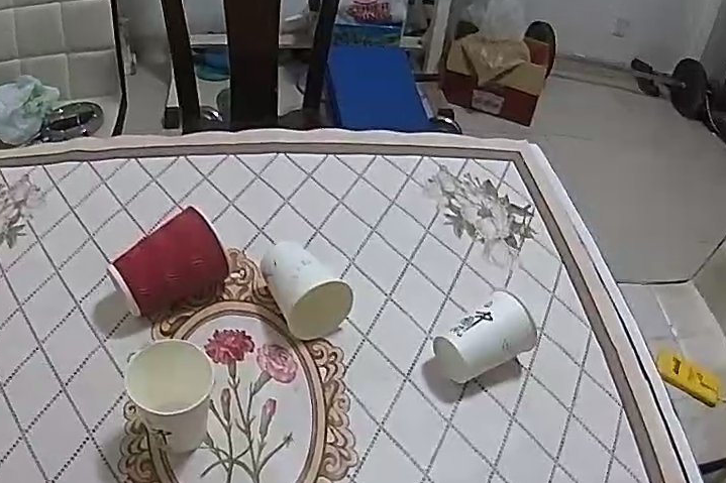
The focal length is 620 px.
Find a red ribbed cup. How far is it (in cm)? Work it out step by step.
Position in the image: (173, 272)
Opposite edges: (126, 299), (216, 236)
Size in pixels = sqrt((216 - 126)**2 + (299 - 236)**2) = 110 px
Physical size ~ 11.0 cm
Depth = focal length * physical size / size in pixels = 620 * 11.0 / 110 = 62.0 cm
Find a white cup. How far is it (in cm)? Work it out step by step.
Position in the image: (309, 289)
Opposite edges: (286, 242), (332, 333)
Size in pixels = sqrt((332 - 286)**2 + (333 - 242)**2) = 102 px
Physical size ~ 10.4 cm
Depth = focal length * physical size / size in pixels = 620 * 10.4 / 102 = 63.2 cm
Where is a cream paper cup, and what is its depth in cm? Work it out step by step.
Position in the image: (170, 395)
Opposite edges: (161, 433), (174, 339)
Size in pixels = sqrt((174 - 161)**2 + (433 - 339)**2) = 95 px
Physical size ~ 8.0 cm
Depth = focal length * physical size / size in pixels = 620 * 8.0 / 95 = 52.2 cm
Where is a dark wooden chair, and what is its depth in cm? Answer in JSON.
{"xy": [253, 15], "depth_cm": 127.8}
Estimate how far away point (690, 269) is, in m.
1.775
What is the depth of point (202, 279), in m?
0.630
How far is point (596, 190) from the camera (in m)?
2.002
